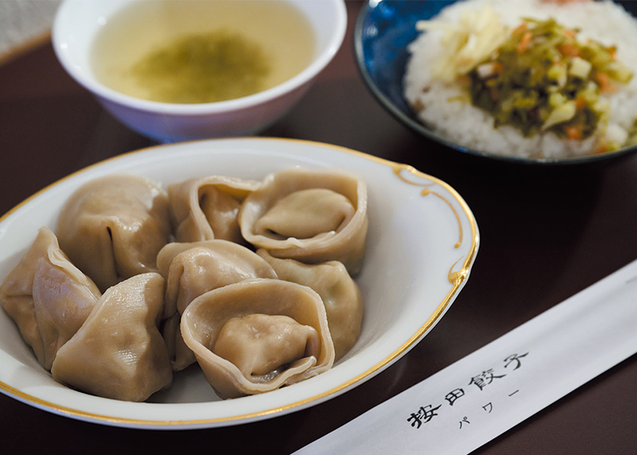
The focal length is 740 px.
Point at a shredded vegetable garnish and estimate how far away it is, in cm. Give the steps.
Location: (466, 42)
Edge pixels: (432, 69), (500, 20)
Size in pixels = √((500 − 432)² + (69 − 20)²) = 84 px
True size ≈ 3.7 cm
Depth = focal length × true size ÷ size in pixels = 740 × 3.7 ÷ 84 = 32.6 cm
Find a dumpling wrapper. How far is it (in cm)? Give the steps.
Location: (265, 304)
Edge pixels: (183, 334), (328, 331)
Size in pixels = √((328 − 183)² + (334 − 331)²) = 145 px
True size ≈ 4.5 cm
Depth = focal length × true size ÷ size in pixels = 740 × 4.5 ÷ 145 = 23.0 cm
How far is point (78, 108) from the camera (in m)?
0.358
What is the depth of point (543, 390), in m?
0.240
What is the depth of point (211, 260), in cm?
23.8
